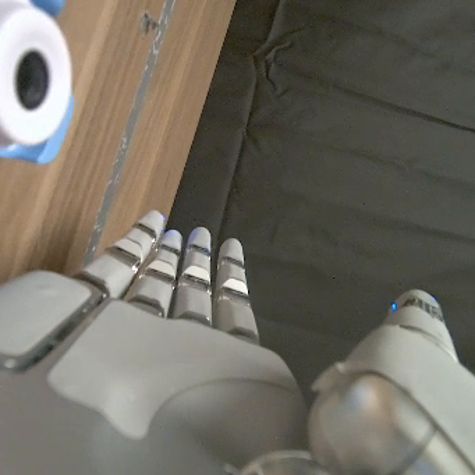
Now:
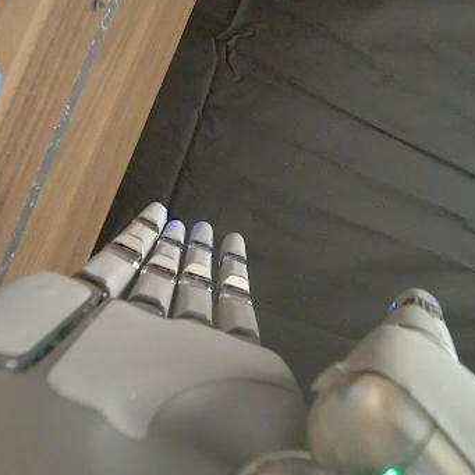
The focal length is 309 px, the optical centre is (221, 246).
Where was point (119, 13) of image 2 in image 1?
[168, 35]
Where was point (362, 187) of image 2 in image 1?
[432, 187]
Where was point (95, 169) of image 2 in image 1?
[148, 203]
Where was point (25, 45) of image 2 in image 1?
[85, 74]
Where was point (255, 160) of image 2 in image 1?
[307, 173]
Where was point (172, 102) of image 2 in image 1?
[214, 126]
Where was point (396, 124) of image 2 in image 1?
[462, 113]
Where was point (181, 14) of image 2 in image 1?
[218, 36]
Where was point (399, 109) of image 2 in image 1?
[464, 96]
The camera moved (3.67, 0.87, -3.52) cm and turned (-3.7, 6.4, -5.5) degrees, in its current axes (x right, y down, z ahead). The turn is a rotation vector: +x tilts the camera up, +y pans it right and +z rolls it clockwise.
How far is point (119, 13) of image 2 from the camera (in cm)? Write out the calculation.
Same point in image 1: (168, 35)
Lens distortion: small, but non-square pixels can throw off triangulation
Depth by eye: about 28.8 cm
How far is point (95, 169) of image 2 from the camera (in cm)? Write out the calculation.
Same point in image 1: (148, 203)
Lens distortion: small, but non-square pixels can throw off triangulation
Depth by eye: about 38.5 cm
